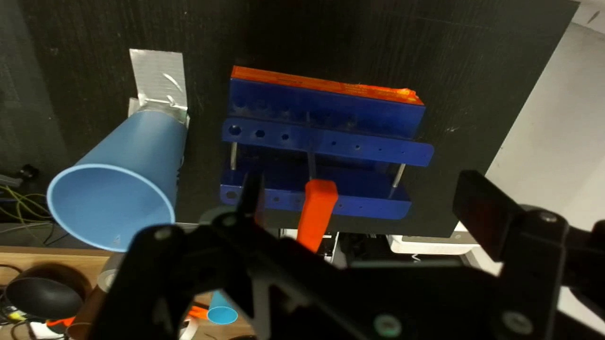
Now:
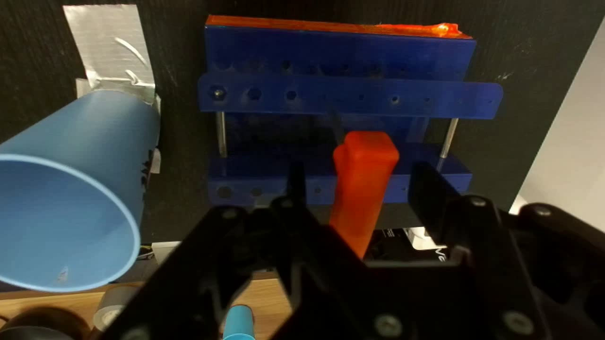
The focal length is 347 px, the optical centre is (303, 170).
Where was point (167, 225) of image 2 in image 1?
[181, 210]
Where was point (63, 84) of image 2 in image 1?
[119, 100]
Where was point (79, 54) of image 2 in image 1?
[135, 81]
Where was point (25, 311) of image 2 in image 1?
[37, 265]
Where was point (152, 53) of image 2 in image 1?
[188, 86]
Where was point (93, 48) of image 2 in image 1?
[146, 78]
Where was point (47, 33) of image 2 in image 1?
[114, 64]
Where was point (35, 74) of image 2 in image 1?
[100, 92]
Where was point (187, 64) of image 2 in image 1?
[213, 96]
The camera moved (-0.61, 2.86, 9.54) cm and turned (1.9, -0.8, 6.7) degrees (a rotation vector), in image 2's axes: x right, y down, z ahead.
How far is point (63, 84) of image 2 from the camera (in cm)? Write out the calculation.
Match in image 1: (119, 100)
Lens distortion: small
Corrected for the turn = (119, 100) rotated by (-1.9, 0.8, -6.7) degrees = (120, 134)
Shift in x = 120 - 63 = 57 px
Pixels from centre = 120 - 303 = -183 px
Depth = (focal length * move right - pixels from centre * move ahead) / shift = (347 * (-0.61) - (-183) * 9.54) / 57 = (-211.67 - (-1745.82)) / 57 = 1534.15 / 57 = 26.9 cm
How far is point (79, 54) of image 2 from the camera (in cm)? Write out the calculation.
Match in image 1: (135, 81)
Lens distortion: small
Corrected for the turn = (135, 81) rotated by (-1.9, 0.8, -6.7) degrees = (134, 113)
Shift in y = 113 - 54 = 59 px
Pixels from centre = 113 - 170 = -57 px
Depth = (focal length * move down - pixels from centre * move ahead) / shift = (347 * 2.86 - (-57) * 9.54) / 59 = (992.42 - (-543.78)) / 59 = 1536.2 / 59 = 26.0 cm
